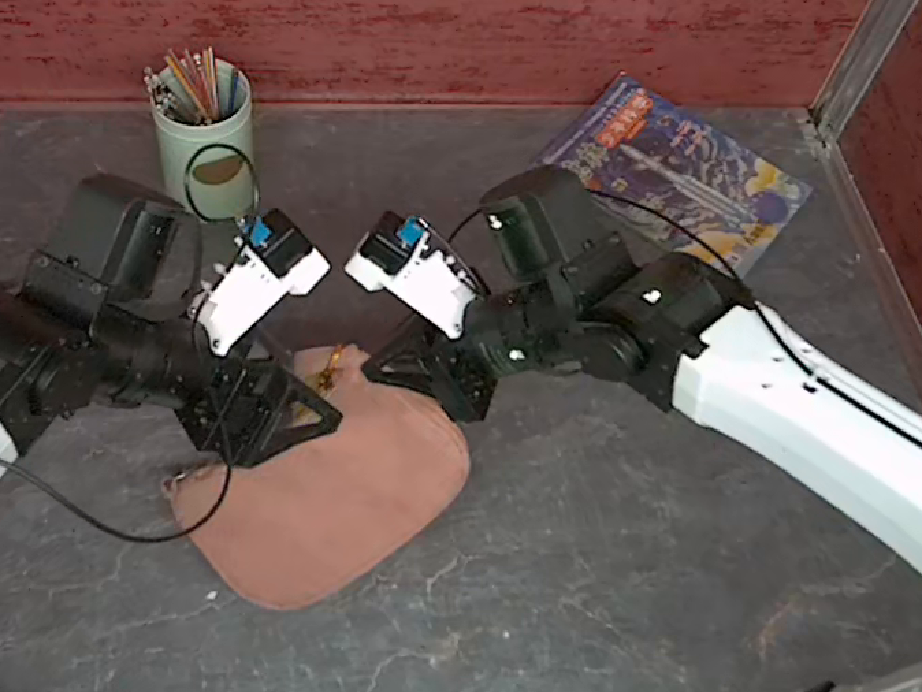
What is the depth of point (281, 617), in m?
0.840
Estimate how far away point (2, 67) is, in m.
1.216
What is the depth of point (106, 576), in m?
0.871
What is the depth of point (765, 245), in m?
1.100
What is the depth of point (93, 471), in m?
0.931
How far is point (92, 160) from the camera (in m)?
1.182
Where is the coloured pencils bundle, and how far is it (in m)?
(186, 78), 1.065 m
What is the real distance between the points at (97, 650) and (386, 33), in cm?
72.7
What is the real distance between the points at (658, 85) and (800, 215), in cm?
22.9
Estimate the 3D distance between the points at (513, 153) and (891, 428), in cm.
73.3
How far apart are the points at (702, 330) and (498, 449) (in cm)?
44.1
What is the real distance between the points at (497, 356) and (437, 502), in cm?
18.8
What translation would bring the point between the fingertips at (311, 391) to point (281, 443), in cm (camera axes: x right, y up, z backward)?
-1.9, -2.1, 6.2
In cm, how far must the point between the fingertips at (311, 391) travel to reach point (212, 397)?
10.4
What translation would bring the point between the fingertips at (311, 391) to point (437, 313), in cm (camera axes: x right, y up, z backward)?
8.7, 5.7, 1.5
